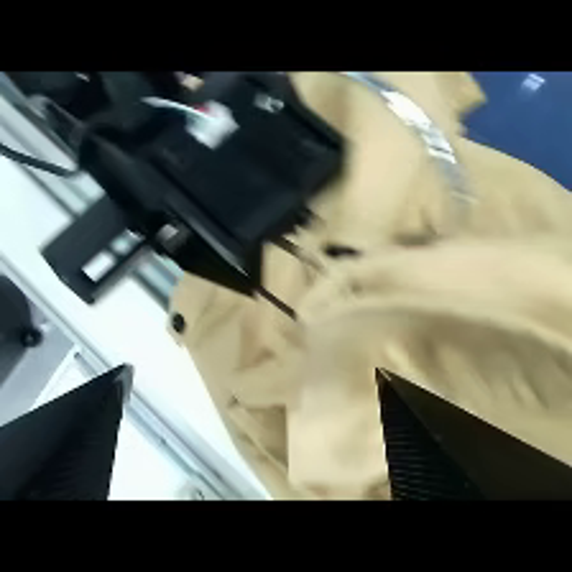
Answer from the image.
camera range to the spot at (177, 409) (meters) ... 0.54
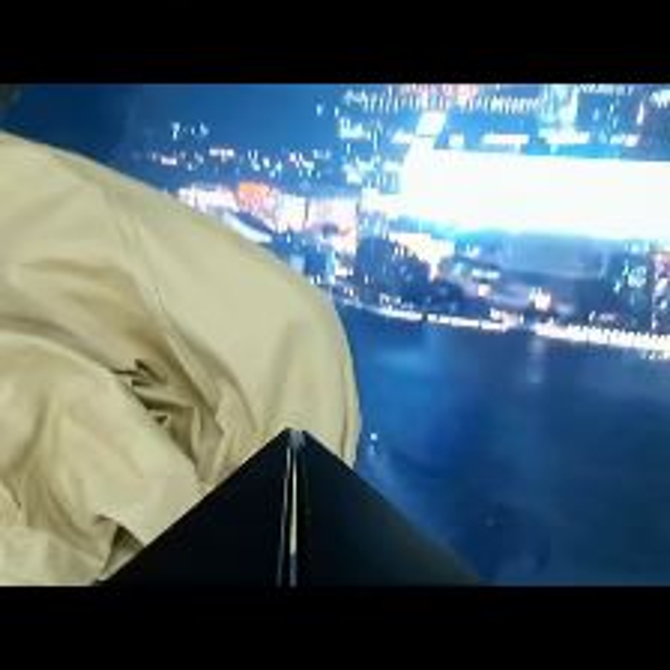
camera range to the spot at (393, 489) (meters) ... 0.43
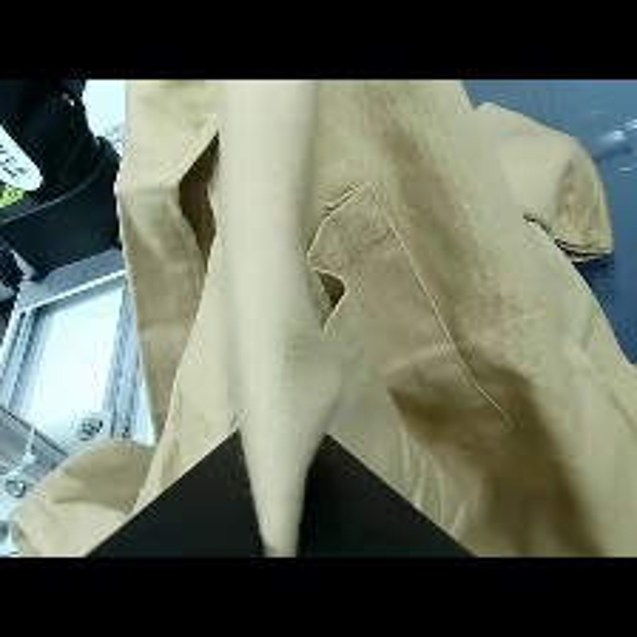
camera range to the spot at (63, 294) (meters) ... 0.68
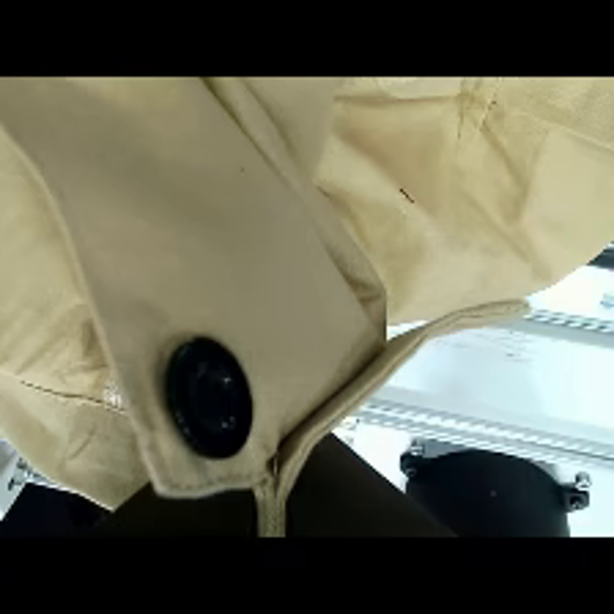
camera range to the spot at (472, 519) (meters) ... 0.37
